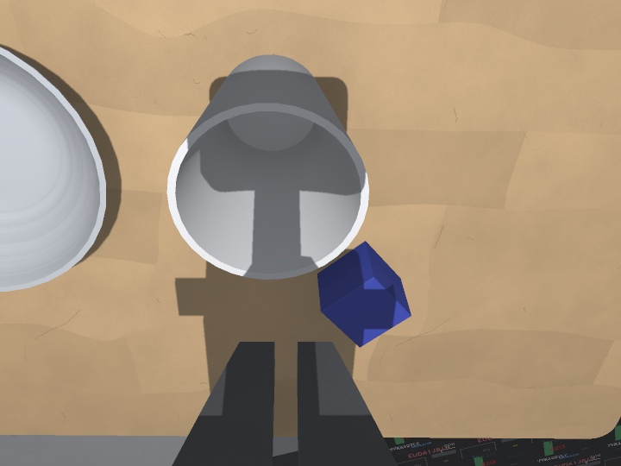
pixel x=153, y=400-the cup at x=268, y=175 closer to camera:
The cup at x=268, y=175.
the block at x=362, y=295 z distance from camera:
32 centimetres.
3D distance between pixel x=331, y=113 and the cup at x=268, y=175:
8 centimetres.
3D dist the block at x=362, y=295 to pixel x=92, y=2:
20 centimetres.
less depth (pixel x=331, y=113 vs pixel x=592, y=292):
Pixel x=331, y=113.
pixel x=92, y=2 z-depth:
27 centimetres.
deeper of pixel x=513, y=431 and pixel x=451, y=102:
Pixel x=513, y=431.
